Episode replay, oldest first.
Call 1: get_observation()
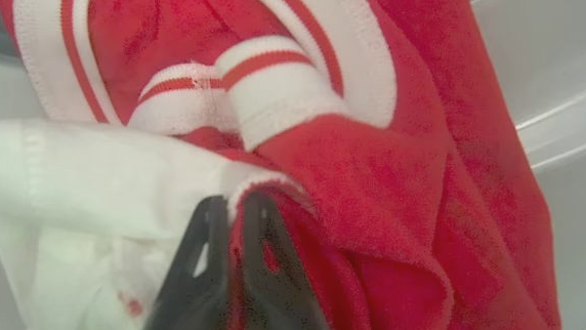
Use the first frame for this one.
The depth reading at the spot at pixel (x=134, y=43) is 14.1 cm.
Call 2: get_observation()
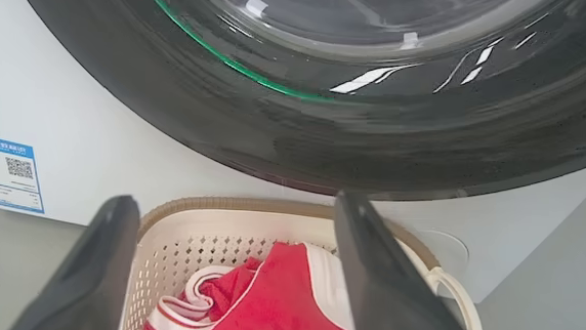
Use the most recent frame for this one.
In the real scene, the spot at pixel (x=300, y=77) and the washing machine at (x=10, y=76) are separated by 25.6 cm, point to point.
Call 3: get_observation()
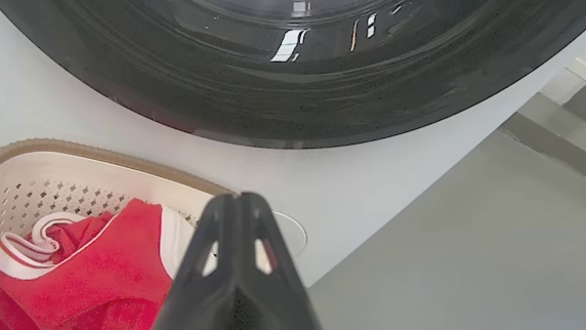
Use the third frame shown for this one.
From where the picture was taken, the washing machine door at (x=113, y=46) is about 37.5 cm away.
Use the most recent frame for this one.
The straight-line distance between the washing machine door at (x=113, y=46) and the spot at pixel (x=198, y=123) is 9.6 cm.
